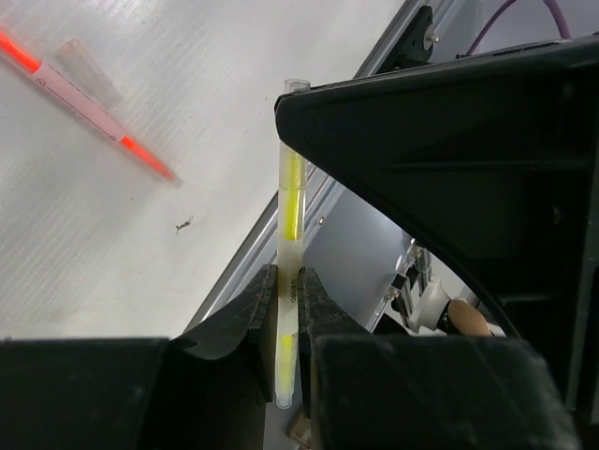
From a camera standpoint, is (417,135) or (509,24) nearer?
(417,135)

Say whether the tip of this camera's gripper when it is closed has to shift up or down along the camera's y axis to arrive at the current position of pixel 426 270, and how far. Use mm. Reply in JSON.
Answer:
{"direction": "down", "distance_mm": 88}

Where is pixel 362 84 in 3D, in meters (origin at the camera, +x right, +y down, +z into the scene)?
(0.016, -0.038, 0.097)

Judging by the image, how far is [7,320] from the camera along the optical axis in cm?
18.8

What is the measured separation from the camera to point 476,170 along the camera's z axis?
95mm

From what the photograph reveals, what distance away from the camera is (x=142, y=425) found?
0.03 meters

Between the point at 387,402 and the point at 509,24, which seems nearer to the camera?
the point at 387,402

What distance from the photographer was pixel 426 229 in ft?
0.35

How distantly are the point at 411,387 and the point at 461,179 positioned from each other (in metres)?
0.08

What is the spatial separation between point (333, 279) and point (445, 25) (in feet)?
1.26

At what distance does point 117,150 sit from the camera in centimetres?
20.1

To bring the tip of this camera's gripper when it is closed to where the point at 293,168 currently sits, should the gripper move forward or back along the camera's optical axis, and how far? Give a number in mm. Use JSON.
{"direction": "back", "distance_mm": 24}

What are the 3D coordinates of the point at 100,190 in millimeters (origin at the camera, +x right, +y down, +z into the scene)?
(-112, -22, 202)

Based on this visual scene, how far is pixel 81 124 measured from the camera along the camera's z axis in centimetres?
18.1

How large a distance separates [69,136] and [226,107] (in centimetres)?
10.3

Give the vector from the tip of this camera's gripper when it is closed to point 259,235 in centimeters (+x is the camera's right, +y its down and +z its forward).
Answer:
(-3.4, -1.1, 19.1)

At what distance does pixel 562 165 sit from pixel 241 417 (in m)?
0.09

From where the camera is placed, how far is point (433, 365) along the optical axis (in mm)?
32

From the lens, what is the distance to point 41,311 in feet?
0.66

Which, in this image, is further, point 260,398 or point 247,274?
point 247,274

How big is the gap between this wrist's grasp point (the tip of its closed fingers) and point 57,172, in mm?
128

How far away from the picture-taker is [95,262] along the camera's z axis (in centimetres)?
21.7

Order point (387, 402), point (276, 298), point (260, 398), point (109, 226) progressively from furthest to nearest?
point (109, 226) > point (276, 298) > point (260, 398) > point (387, 402)

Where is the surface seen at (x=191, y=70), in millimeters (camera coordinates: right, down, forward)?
(-66, -96, 218)

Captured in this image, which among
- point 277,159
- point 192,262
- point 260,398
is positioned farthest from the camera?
point 277,159

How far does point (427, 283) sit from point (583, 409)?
96.1 centimetres

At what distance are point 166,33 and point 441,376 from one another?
0.725 ft
